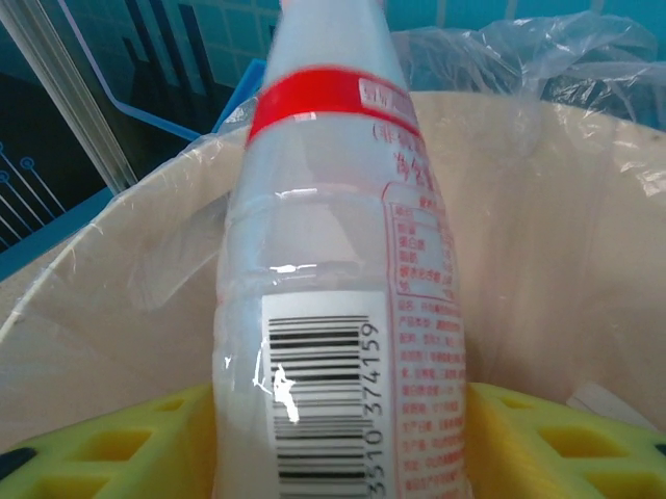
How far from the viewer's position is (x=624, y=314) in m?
0.176

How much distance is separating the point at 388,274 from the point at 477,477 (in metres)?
0.049

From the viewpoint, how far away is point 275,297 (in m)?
0.072

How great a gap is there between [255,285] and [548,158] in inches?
6.19

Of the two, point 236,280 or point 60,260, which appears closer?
point 236,280

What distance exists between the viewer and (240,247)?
0.262 feet

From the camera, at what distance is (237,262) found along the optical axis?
0.079 m

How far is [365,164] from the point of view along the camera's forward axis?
0.257 feet

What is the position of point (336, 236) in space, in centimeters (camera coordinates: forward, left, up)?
(7.3, 0.0, 0.3)

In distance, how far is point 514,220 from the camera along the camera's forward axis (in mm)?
204

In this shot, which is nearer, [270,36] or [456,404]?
[456,404]

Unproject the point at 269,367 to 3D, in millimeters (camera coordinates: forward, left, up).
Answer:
(70, 11, -20)

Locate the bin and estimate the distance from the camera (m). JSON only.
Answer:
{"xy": [541, 261], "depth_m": 0.204}

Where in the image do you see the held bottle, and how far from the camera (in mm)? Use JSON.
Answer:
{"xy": [333, 313], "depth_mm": 69}

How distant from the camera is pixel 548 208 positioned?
189mm

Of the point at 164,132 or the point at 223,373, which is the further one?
the point at 164,132

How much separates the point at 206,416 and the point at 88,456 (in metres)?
0.021

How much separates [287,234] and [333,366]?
0.082 feet

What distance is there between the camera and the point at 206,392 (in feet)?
0.276
